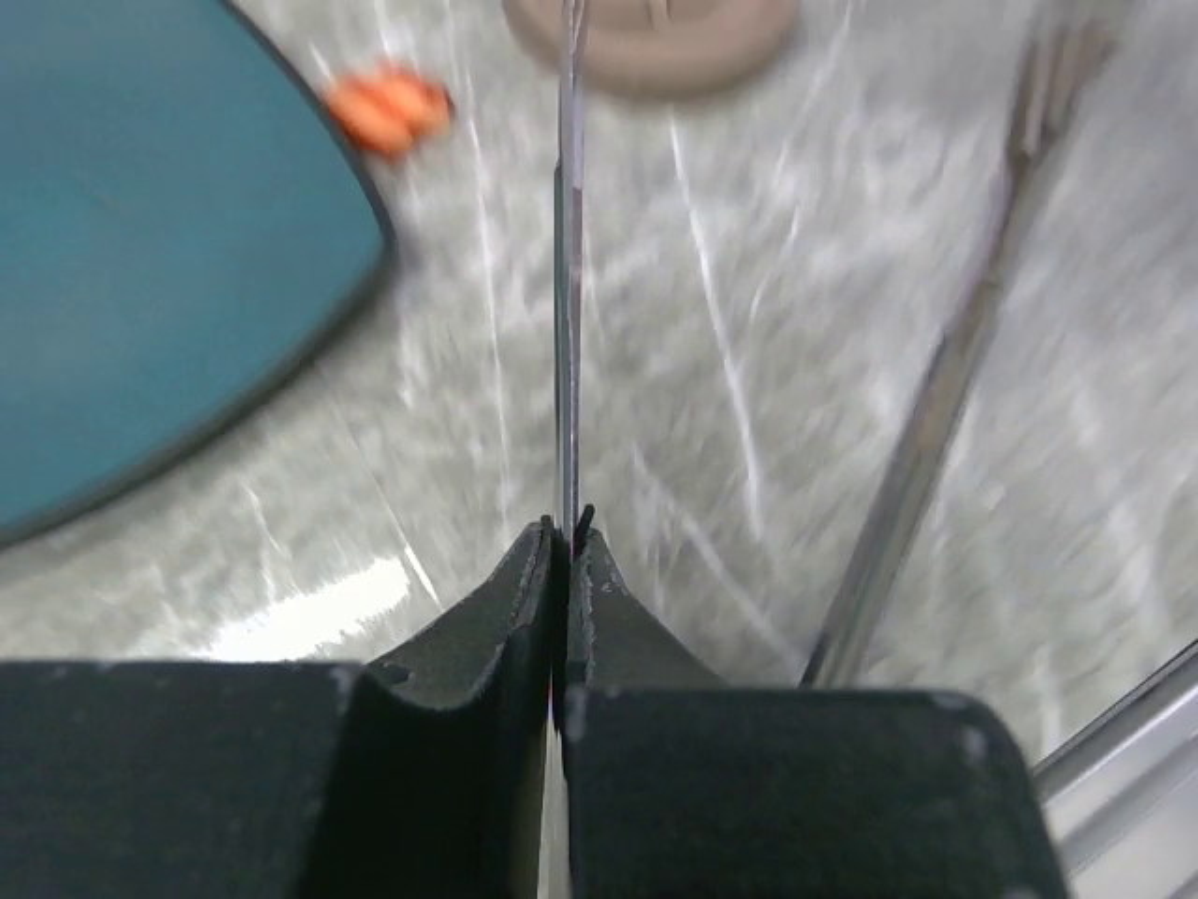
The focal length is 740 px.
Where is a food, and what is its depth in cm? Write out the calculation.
Pixel: (394, 107)
Edges: (371, 76), (414, 143)
Span in the image = sqrt((414 - 371)**2 + (143 - 76)**2) = 80 px
Real span ~ 2.9 cm
Distance = focal length * real span / span in the image = 740 * 2.9 / 80 = 26.8 cm
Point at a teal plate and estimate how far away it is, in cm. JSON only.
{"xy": [197, 225], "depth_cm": 23.0}
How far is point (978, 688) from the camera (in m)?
0.23
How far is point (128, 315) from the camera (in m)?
0.22
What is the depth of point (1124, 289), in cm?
27.5
